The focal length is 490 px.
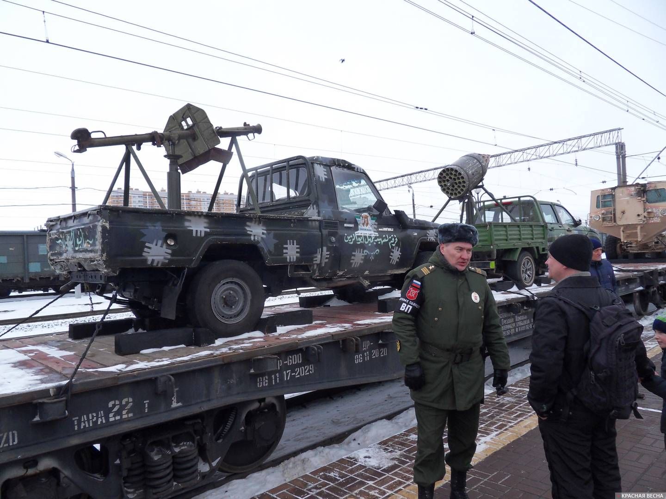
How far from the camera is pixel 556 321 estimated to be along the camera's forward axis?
2688 mm

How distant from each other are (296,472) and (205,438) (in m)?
0.98

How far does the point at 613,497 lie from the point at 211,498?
2779 mm

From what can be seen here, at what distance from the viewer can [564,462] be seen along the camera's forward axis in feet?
9.11

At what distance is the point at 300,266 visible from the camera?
5059 millimetres

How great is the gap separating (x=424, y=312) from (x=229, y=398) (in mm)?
1604

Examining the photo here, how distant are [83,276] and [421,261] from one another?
4152mm

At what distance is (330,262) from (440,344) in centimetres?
216

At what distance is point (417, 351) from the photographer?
10.7 ft

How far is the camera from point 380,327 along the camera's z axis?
4965 millimetres

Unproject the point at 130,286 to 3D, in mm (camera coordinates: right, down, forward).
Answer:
(-1743, 316, 4188)

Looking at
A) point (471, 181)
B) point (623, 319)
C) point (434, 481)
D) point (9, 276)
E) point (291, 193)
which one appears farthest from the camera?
point (9, 276)

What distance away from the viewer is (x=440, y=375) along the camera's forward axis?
10.7 feet

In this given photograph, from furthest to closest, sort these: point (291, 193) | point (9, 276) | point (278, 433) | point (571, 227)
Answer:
point (9, 276) > point (571, 227) > point (291, 193) > point (278, 433)

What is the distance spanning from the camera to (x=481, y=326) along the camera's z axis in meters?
3.44

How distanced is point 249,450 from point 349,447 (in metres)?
1.05

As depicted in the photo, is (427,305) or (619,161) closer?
(427,305)

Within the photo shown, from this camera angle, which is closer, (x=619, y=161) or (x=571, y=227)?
(x=571, y=227)

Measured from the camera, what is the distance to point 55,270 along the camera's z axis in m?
4.32

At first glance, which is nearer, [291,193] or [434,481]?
[434,481]

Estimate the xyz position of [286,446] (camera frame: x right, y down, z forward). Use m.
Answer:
(-0.48, 2.01, 4.98)

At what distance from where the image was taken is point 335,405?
6.41 meters

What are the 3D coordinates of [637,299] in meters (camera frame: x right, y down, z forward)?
(7.13, 1.16, 11.41)
